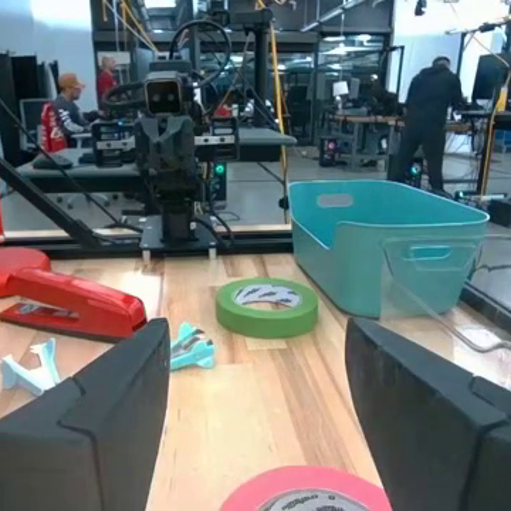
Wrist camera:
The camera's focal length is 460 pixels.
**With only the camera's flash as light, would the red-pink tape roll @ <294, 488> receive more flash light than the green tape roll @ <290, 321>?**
yes

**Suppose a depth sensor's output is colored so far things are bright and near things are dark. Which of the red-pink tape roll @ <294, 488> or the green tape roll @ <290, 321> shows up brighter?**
the green tape roll

